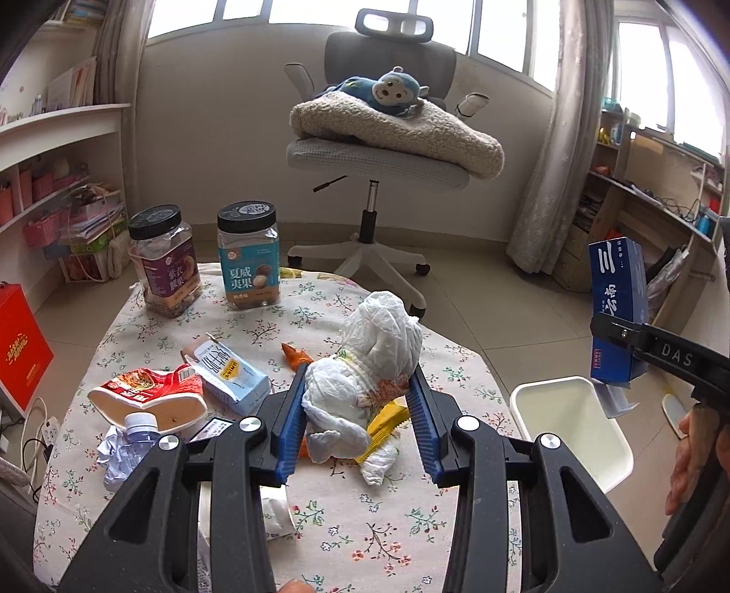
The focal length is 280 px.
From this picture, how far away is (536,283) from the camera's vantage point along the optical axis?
1.312 m

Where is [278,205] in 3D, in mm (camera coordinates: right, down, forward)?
(-378, -449, 1218)

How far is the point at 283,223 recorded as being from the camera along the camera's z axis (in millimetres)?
1268

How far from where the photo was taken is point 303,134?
620mm

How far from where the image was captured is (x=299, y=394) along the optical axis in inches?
3.89

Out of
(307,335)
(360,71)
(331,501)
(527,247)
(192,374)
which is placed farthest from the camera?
(527,247)

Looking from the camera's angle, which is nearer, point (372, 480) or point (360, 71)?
point (372, 480)

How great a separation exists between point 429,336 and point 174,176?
1271mm

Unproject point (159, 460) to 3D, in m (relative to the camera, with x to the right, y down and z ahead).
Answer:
(-0.054, 0.042, 0.052)

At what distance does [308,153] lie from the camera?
22.85 inches

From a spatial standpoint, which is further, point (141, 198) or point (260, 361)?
point (141, 198)

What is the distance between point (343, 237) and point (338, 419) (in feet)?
4.318

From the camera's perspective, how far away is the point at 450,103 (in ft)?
3.389

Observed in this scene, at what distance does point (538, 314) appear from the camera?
41.86 inches

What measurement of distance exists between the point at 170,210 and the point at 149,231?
0.058 m

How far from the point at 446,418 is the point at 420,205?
138.2cm

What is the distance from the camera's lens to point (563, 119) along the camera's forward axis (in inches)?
33.87

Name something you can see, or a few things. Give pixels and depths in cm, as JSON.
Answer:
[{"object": "yellow wrapper", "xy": [386, 422], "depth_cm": 26.2}, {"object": "crumpled white bag", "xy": [365, 365], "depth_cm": 11.0}]
